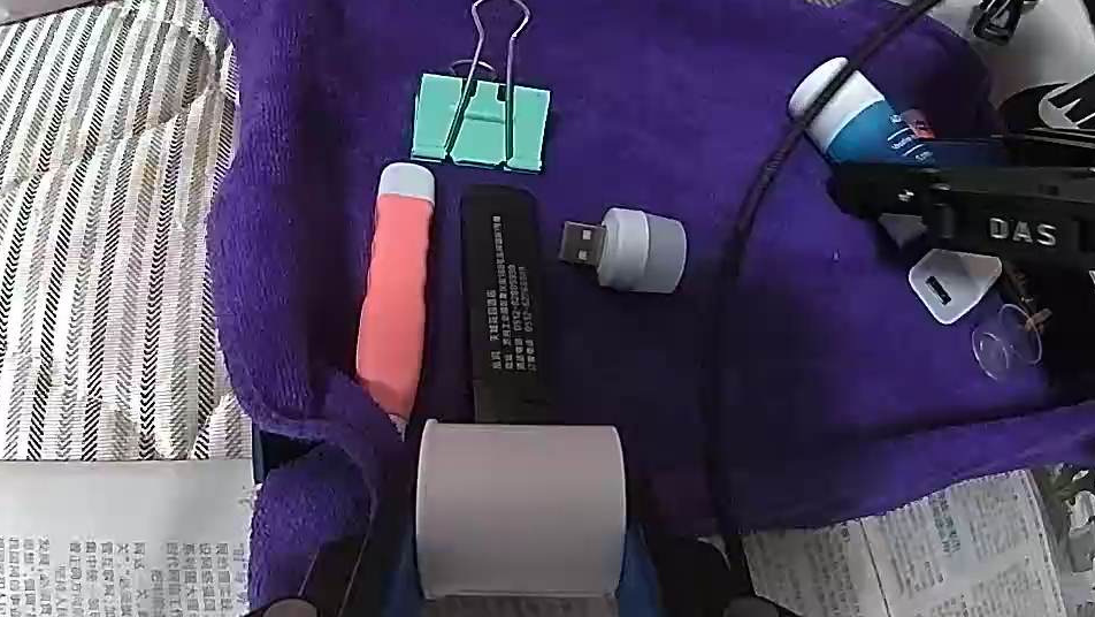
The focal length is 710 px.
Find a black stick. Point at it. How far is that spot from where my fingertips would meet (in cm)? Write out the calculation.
Where the fingertips would meet: at (515, 486), depth ≈ 13.1 cm
Black stick: at (511, 297), depth ≈ 18.5 cm
Forward = object depth - fingertip depth = 18.5 - 13.1 = 5.4 cm
Right of the fingertips ≈ -0.1 cm
Down from the fingertips ≈ -3.6 cm
Distance = √(forward² + right² + down²) = √(5.4² + (-0.1)² + (-3.6)²) = 6.5 cm
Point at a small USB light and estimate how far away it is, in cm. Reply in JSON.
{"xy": [632, 248], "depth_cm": 19.2}
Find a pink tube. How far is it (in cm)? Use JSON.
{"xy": [393, 286], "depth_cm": 17.7}
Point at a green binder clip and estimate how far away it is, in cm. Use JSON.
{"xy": [485, 117], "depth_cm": 21.4}
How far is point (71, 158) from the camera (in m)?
0.192
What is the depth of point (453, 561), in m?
0.100
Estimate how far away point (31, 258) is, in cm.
17.0
